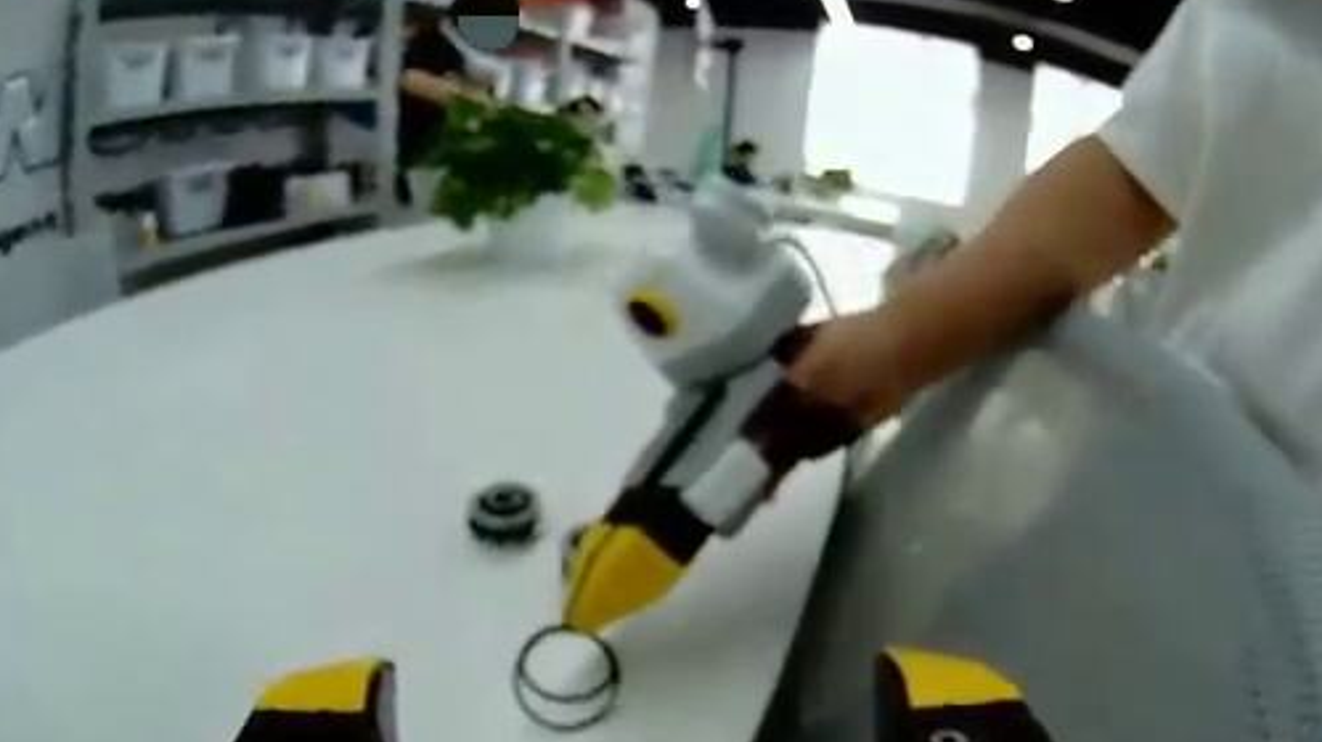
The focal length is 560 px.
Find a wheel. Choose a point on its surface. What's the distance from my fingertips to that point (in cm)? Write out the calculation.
Where the fingertips would meet: pixel (638, 665), depth ≈ 11.6 cm
Wheel: pixel (507, 512), depth ≈ 30.1 cm
Forward = object depth - fingertip depth = 30.1 - 11.6 = 18.5 cm
Right of the fingertips ≈ -6.7 cm
Down from the fingertips ≈ 0.3 cm
Straight-line distance = √(forward² + right² + down²) = √(18.5² + (-6.7)² + 0.3²) = 19.7 cm
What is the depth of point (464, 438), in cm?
40.6
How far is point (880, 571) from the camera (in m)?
0.277
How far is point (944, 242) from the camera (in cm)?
87.9
